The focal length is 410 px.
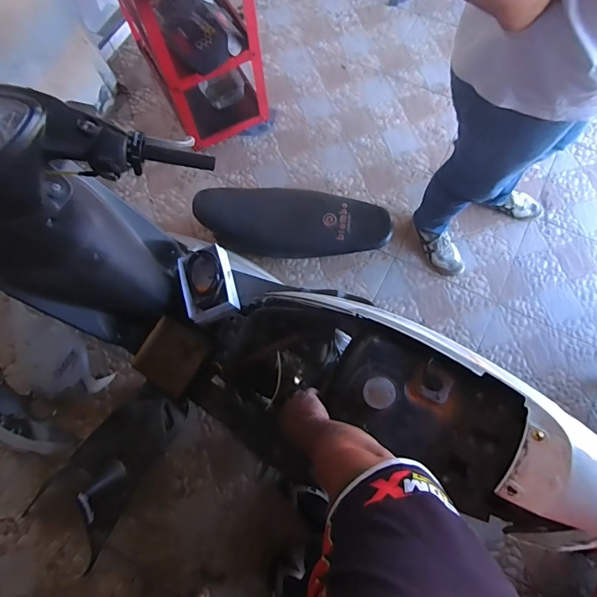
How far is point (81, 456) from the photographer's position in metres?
1.350

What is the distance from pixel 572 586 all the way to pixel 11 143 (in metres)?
1.877

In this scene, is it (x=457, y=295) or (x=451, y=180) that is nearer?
(x=451, y=180)

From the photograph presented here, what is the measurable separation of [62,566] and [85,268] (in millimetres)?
957

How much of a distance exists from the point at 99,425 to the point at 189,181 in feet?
3.431

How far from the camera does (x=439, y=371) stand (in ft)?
2.396

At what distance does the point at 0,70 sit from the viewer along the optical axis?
4.505 ft

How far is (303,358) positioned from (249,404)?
0.203 m

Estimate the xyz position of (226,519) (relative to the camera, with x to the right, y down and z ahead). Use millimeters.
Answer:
(-236, 721, 1344)

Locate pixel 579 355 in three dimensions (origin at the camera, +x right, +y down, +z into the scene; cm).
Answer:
(105.3, 21.2, 154.3)

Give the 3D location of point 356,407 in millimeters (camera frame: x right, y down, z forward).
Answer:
(103, 193, 734)

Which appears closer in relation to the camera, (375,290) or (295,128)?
(375,290)

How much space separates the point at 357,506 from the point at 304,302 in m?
0.677

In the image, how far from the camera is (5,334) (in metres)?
1.517

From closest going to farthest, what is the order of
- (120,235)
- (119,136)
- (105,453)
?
(119,136) < (120,235) < (105,453)

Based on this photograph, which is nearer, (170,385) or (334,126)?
(170,385)

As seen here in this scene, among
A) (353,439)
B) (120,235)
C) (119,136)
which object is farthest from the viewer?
(120,235)

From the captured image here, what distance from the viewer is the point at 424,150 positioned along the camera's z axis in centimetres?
181.1

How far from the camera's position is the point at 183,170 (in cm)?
177.7

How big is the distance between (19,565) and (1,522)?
0.495 feet

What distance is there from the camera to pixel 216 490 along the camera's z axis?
138.3cm

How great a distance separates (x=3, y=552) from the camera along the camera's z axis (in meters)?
1.280

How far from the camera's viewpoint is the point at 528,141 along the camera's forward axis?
867 mm
